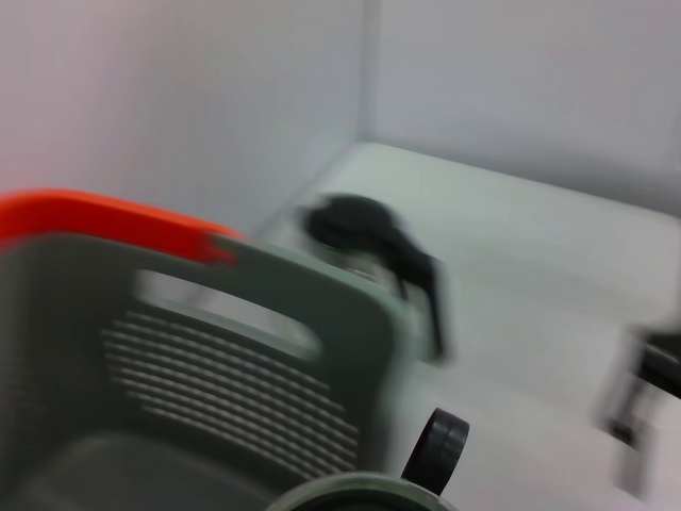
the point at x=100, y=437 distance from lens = 469 millimeters.
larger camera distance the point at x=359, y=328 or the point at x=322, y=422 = The point at x=322, y=422.
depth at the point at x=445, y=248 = 707 millimeters.
